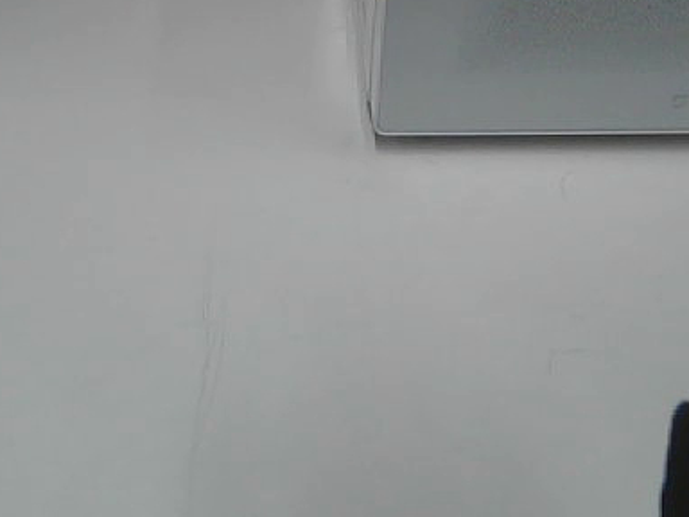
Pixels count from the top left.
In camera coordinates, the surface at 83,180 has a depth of 52.5 centimetres.
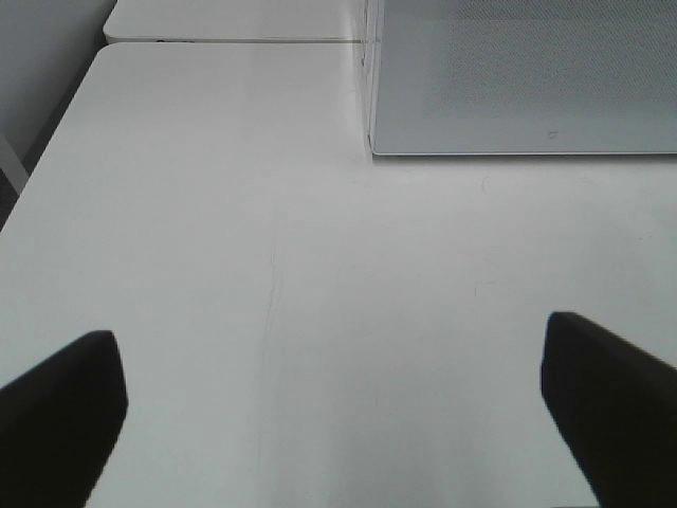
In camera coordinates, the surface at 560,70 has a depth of 48.9 centimetres.
